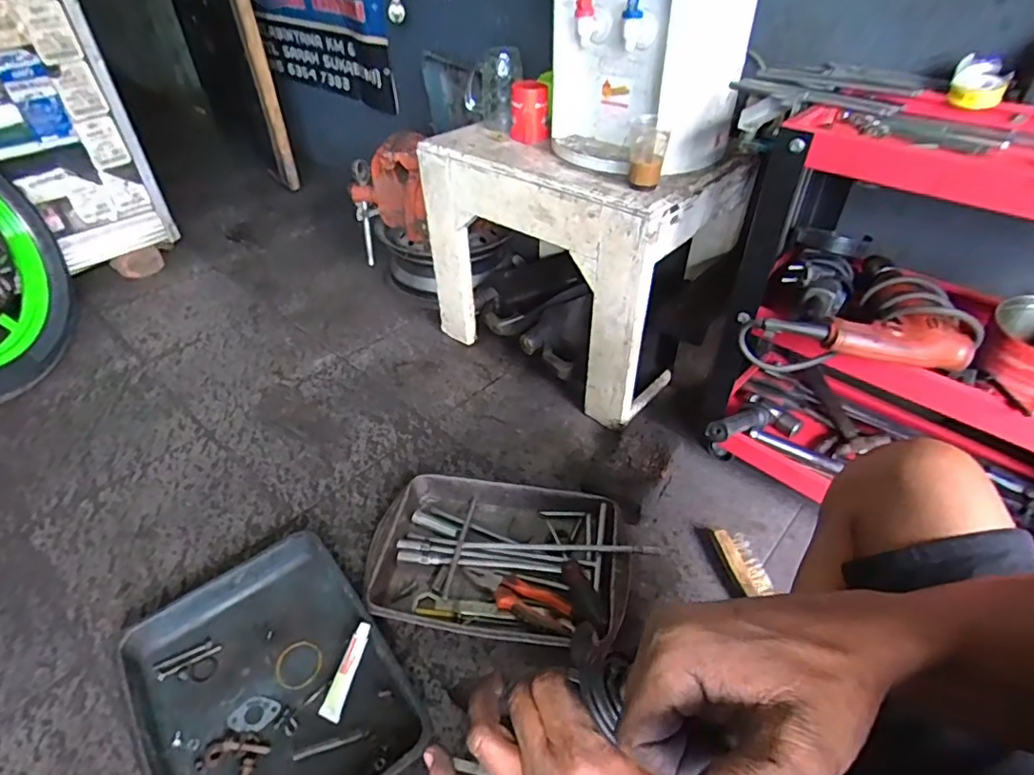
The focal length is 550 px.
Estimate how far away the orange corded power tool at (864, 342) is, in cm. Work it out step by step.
Edge pixels: (754, 319), (975, 353)
Actual size across the view: about 25.7 cm
Apparent size = sqrt((975 - 754)^2 + (353 - 319)^2) = 224 px
Depth = focal length * actual size / apparent size = 550 * 25.7 / 224 = 63.1 cm
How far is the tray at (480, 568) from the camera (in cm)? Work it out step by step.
Edge pixels: (369, 544), (630, 578)
Actual size across the view: about 38.4 cm
Apparent size = sqrt((630 - 369)^2 + (578 - 544)^2) = 263 px
Depth = focal length * actual size / apparent size = 550 * 38.4 / 263 = 80.3 cm
